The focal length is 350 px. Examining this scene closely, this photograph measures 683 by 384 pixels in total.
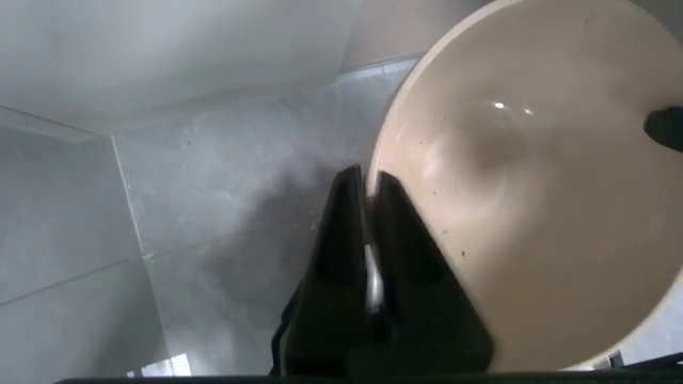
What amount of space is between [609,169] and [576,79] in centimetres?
4.5

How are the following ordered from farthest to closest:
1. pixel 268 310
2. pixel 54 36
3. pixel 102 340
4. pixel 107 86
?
pixel 268 310 > pixel 102 340 > pixel 107 86 > pixel 54 36

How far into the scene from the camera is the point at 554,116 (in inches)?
6.31

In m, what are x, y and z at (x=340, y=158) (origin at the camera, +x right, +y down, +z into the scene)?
(0.001, -0.074, 0.699)

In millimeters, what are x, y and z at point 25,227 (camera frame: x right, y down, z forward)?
(-367, 38, 399)

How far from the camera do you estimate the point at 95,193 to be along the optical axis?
0.56m

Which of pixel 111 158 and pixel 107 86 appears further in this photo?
pixel 111 158

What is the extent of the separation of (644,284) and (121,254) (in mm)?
681

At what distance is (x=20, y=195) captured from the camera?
1.328ft

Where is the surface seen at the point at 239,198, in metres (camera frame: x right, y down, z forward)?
(-0.197, 0.007, 0.680)

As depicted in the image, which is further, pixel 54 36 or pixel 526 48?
pixel 54 36

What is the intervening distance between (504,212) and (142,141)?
2.171ft

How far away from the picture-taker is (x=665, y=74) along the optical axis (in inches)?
4.98

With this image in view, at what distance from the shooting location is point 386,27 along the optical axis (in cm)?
56.3

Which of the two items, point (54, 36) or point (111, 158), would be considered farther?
point (111, 158)

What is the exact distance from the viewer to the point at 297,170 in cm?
68.9

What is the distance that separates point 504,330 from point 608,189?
81mm

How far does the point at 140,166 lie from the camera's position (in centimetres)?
64.9

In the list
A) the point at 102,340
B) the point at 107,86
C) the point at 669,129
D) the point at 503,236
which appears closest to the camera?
the point at 669,129

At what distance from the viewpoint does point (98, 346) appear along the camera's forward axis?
51.1cm

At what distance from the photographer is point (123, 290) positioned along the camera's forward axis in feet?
1.93

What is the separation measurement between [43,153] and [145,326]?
1.181ft

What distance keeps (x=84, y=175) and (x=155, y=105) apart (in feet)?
0.62
